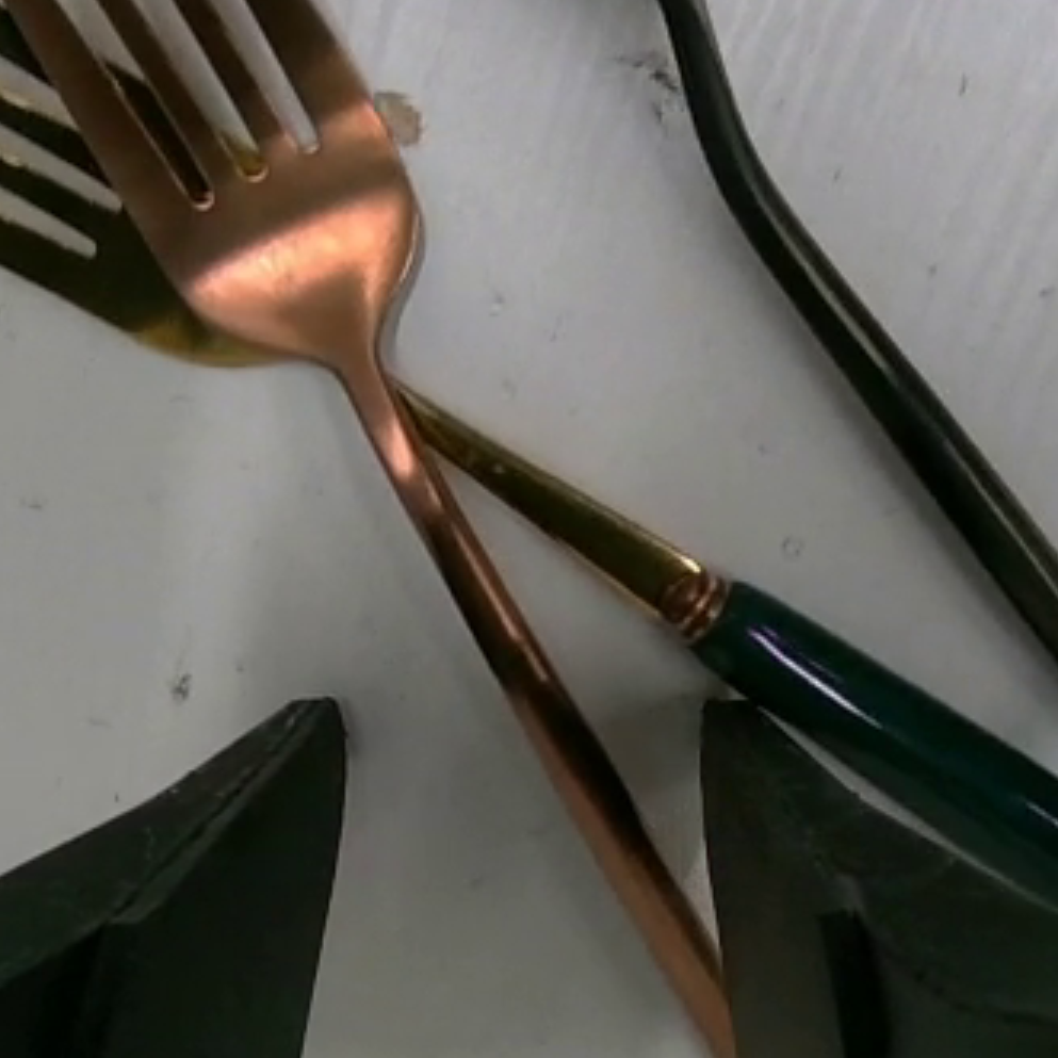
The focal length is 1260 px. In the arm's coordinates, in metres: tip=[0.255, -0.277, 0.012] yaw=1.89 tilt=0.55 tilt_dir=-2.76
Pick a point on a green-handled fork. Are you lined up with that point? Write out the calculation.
Green-handled fork: at (938, 765)
Spot straight below the gripper: (513, 726)
Error right in the picture ≈ 0.049 m
Error up in the picture ≈ -0.002 m
Picture right, in the arm's axes = (cos(yaw), sin(yaw)) = (cos(1.89), sin(1.89)) = (-0.314, 0.949)
Picture up, in the arm's axes = (-sin(yaw), cos(yaw)) = (-0.949, -0.314)
Move = error right × picture right + error up × picture up = 0.049 × (-0.314, 0.949) + (-0.002) × (-0.949, -0.314) = (-0.013, 0.047) m
Goal = tip + move = (0.255, -0.277) + (-0.013, 0.047) = (0.242, -0.230) m
Distance to move = √((-0.013)² + 0.047²) = 0.049 m
Lined up (within 0.02 m)? 0.049 ≥ 0.02, so no
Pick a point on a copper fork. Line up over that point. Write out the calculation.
Copper fork: at (298, 254)
Spot straight below the gripper: (513, 726)
Error right in the picture ≈ -0.021 m
Error up in the picture ≈ 0.055 m
Picture right, in the arm's axes = (cos(yaw), sin(yaw)) = (cos(1.89), sin(1.89)) = (-0.314, 0.949)
Picture up, in the arm's axes = (-sin(yaw), cos(yaw)) = (-0.949, -0.314)
Move = error right × picture right + error up × picture up = -0.021 × (-0.314, 0.949) + 0.055 × (-0.949, -0.314) = (-0.046, -0.037) m
Goal = tip + move = (0.255, -0.277) + (-0.046, -0.037) = (0.209, -0.314) m
Distance to move = √((-0.046)² + (-0.037)²) = 0.059 m
Already lined up (within 0.02 m)? 0.059 ≥ 0.02, so no
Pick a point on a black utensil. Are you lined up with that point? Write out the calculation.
Black utensil: at (906, 445)
Spot straight below the gripper: (513, 726)
Error right in the picture ≈ 0.043 m
Error up in the picture ≈ 0.034 m
Picture right, in the arm's axes = (cos(yaw), sin(yaw)) = (cos(1.89), sin(1.89)) = (-0.314, 0.949)
Picture up, in the arm's axes = (-sin(yaw), cos(yaw)) = (-0.949, -0.314)
Move = error right × picture right + error up × picture up = 0.043 × (-0.314, 0.949) + 0.034 × (-0.949, -0.314) = (-0.046, 0.030) m
Goal = tip + move = (0.255, -0.277) + (-0.046, 0.030) = (0.209, -0.247) m
Distance to move = √((-0.046)² + 0.030²) = 0.055 m
Lined up (within 0.02 m)? 0.055 ≥ 0.02, so no
